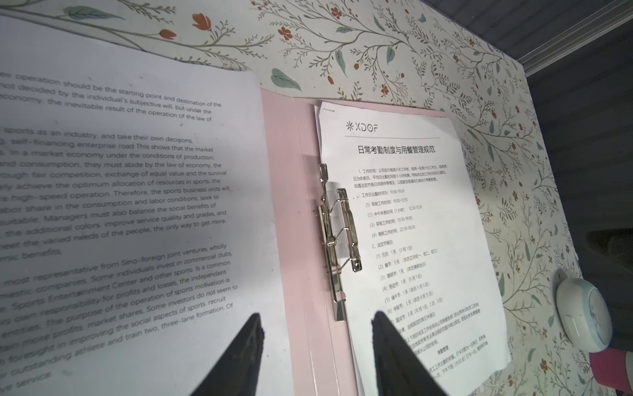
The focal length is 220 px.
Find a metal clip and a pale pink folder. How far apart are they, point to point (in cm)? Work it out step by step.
Metal clip: pixel (330, 240), depth ≈ 19.6 cm
Pale pink folder: pixel (324, 374), depth ≈ 17.8 cm
Gap across the image ≈ 9.9 cm
Depth gap = 19.6 - 17.8 = 1.8 cm
Distance = √(gap across the image² + depth gap²) = √(9.9² + 1.8²) = 10.1 cm
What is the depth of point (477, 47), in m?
0.46
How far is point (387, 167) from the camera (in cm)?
25.6
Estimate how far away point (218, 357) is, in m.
0.15
